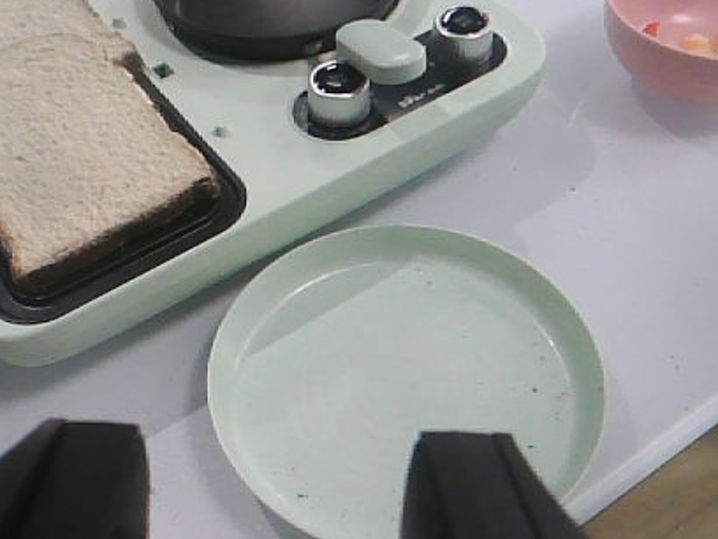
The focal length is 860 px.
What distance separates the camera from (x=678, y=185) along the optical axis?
0.519m

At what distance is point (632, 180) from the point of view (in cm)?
52.1

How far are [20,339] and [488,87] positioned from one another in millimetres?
280

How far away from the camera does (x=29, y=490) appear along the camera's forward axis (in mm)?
92

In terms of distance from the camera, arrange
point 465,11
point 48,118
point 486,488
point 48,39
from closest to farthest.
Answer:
point 486,488
point 48,118
point 48,39
point 465,11

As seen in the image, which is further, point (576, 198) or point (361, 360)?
point (576, 198)

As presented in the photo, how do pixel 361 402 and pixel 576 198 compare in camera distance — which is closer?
pixel 361 402

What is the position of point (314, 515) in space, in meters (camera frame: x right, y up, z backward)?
(-0.020, -0.108, -0.379)

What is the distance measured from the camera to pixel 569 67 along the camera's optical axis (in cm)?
58.9

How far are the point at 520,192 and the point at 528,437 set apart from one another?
16.5 centimetres

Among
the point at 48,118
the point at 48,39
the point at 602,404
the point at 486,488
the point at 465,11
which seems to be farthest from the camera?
the point at 465,11

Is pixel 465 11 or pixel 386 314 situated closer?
pixel 386 314

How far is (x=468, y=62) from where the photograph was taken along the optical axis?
0.494m

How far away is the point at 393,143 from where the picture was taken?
45.8 centimetres

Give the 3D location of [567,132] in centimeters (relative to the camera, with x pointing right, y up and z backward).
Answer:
(12.7, 8.4, -54.8)

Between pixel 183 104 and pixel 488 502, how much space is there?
419 mm

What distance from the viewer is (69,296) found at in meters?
0.395

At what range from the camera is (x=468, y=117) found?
47.9 centimetres

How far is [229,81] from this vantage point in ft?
1.619

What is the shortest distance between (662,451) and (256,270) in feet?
0.720

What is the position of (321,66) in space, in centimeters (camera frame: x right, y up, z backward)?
(-2.1, 10.9, -46.7)

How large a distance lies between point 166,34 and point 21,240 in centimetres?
18.6

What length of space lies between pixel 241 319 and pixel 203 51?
0.572 ft
